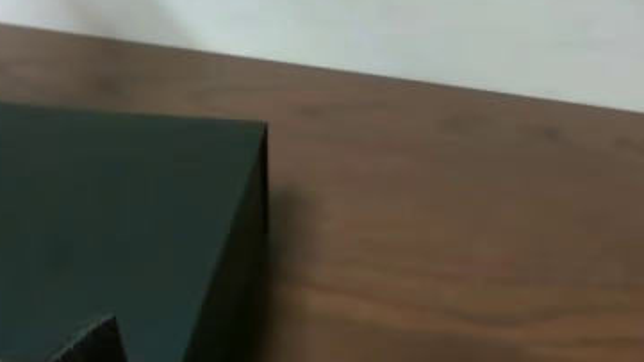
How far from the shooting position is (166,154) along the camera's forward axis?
1.040 ft

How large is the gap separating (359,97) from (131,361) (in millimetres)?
404

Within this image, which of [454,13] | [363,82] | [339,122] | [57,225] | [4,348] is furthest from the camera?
[363,82]

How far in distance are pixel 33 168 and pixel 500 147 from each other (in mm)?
357

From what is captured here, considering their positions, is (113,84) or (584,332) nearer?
(584,332)

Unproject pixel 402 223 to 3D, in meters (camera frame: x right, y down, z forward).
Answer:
(0.057, 0.030, 0.404)

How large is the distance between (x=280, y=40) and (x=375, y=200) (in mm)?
266

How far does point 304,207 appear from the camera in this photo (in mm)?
417

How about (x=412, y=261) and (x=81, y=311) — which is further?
(x=412, y=261)

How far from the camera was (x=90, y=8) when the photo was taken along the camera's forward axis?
2.133ft

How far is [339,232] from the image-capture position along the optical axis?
1.296 ft

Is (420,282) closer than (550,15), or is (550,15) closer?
(420,282)

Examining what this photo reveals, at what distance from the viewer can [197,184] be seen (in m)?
0.294

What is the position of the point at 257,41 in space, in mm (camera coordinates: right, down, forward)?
(-67, -149, 625)

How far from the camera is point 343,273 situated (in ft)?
1.186

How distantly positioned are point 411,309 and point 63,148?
0.681 feet

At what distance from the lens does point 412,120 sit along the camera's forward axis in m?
0.533

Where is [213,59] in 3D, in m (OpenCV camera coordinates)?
(-0.113, -0.129, 0.627)

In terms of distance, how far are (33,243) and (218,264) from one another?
0.077m

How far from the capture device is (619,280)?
0.358m

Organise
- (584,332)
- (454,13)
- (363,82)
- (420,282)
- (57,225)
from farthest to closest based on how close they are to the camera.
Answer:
(363,82) → (454,13) → (420,282) → (584,332) → (57,225)

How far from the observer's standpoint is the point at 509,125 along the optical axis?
534 millimetres

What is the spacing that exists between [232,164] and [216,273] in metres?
0.080
